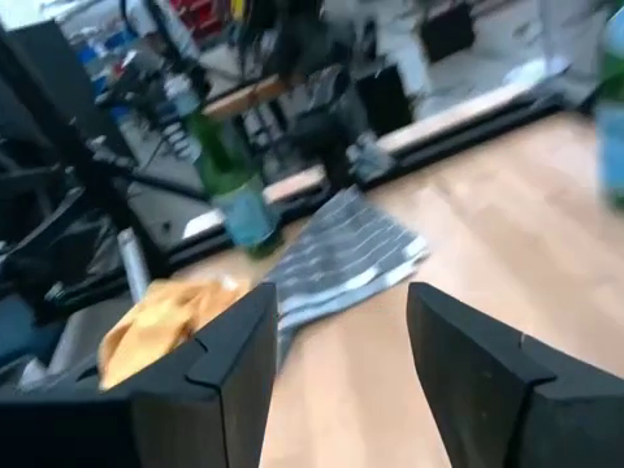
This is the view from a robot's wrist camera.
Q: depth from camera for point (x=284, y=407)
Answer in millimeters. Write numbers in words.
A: four hundred twenty-five millimetres
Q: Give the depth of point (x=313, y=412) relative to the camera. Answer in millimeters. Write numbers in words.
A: four hundred seven millimetres
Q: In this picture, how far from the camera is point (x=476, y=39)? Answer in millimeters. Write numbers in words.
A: three thousand nine hundred twenty-four millimetres
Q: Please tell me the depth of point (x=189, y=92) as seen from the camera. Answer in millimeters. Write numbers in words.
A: six hundred four millimetres
